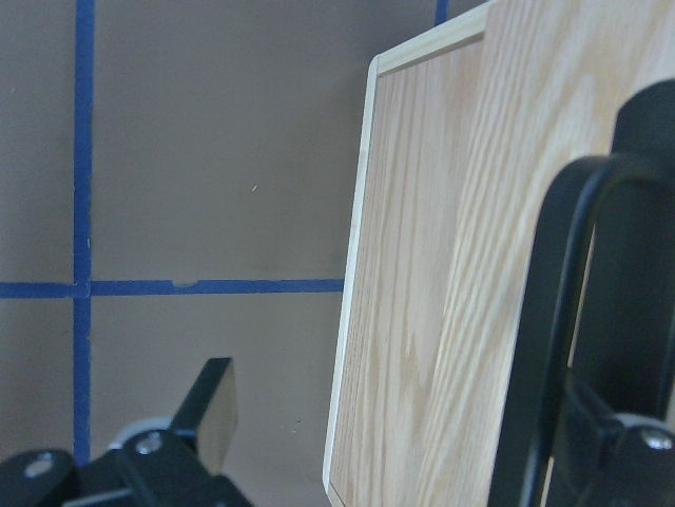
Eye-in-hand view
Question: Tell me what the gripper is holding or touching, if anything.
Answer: The gripper's right side is at a black handle on the light wooden piece, though it's not clear whether it is gripping it firmly.

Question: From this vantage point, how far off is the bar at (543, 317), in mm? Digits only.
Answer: 126

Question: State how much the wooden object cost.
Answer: I can't tell what the wooden object cost from this photo.

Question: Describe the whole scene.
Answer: A light wooden object with visible grain and a paler edge fills much of the right side, with a large black handle-like part in front of it. Behind it is a plain grey-brown surface marked with crossing lines of blue tape. Dark gripper parts with metal screws show along the bottom of the view.

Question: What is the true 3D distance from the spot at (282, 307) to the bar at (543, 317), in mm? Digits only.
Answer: 257

